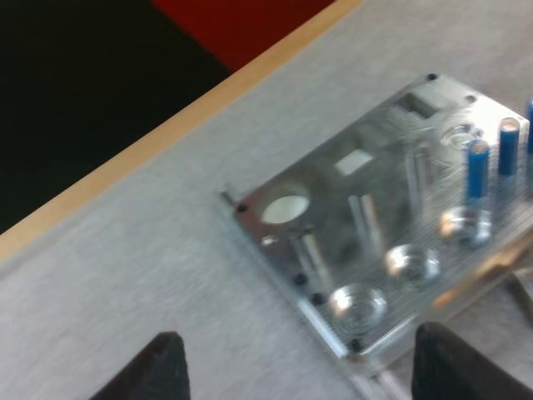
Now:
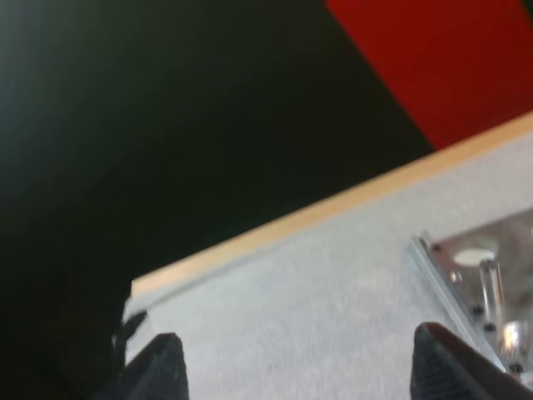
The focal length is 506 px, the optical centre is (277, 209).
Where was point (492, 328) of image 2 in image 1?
[320, 300]
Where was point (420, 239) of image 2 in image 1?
[225, 195]
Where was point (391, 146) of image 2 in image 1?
[179, 71]
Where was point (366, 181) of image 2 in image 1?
[160, 116]
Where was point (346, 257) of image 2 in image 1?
[145, 231]
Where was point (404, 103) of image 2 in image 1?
[181, 19]
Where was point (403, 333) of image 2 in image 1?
[226, 315]
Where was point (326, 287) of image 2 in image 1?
[127, 276]
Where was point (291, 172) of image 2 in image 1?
[65, 124]
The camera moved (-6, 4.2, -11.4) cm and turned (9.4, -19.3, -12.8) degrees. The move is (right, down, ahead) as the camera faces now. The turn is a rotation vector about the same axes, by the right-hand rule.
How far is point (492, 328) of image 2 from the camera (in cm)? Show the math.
Same point in image 1: (320, 300)
Lens distortion: small
With the camera's turn undone = (320, 300) rotated by (-9.4, 19.3, 12.8) degrees = (474, 430)
Shift in y = 430 - 328 = 102 px
Pixels from centre = 430 - 209 = 221 px
Depth = (focal length × move down - pixels from centre × move ahead) / shift = (506 × 4.2 - 221 × (-11.4)) / 102 = (2125.2 - (-2519.4)) / 102 = 4644.6 / 102 = 45.5 cm
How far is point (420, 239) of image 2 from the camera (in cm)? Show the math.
Same point in image 1: (225, 195)
Lens distortion: small
With the camera's turn undone = (225, 195) rotated by (-9.4, 19.3, 12.8) degrees = (392, 287)
Shift in y = 287 - 239 = 48 px
Pixels from centre = 287 - 209 = 78 px
Depth = (focal length × move down - pixels from centre × move ahead) / shift = (506 × 4.2 - 78 × (-11.4)) / 48 = (2125.2 - (-889.2)) / 48 = 3014.4 / 48 = 62.8 cm
